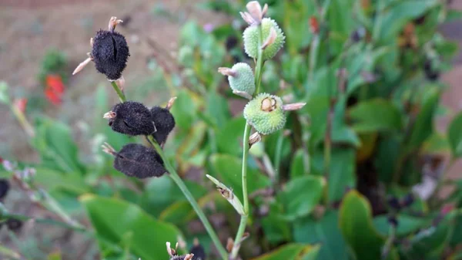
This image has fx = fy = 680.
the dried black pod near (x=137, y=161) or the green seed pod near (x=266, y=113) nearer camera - the green seed pod
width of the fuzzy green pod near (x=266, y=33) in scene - 0.8in
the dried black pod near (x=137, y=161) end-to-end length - 1.4in
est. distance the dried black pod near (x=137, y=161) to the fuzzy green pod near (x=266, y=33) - 4.1in
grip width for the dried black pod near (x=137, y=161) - 0.7in
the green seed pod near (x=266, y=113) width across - 0.8in
